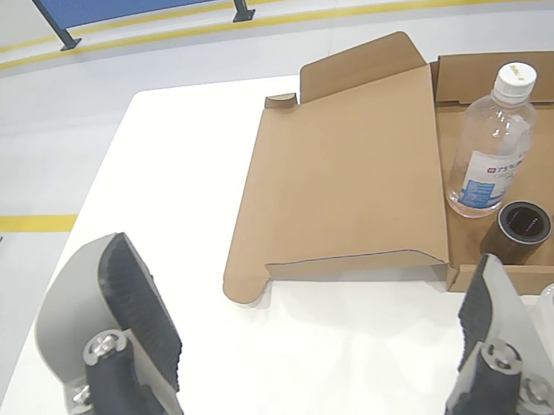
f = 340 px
1.6 in wide hole, the white cap seen at 516,78 pass or not
Yes
